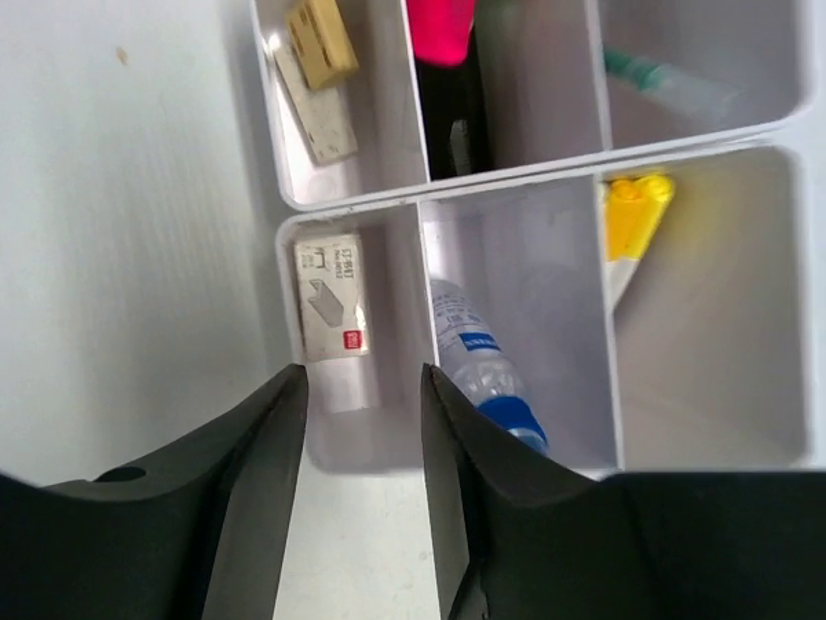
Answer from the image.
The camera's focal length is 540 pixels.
Operator: How far should the end effector advance along its axis to be level with the glue bottle at (475, 350)? Report lengths in cm. Number only.
Robot: 3.5
Operator: how far away is the white eraser at (331, 298) from the camera in this shot
Report lengths in cm. Number only.
Robot: 25.2
Operator: The white eraser at (331, 298), left of the hand or right of it?
Robot: left
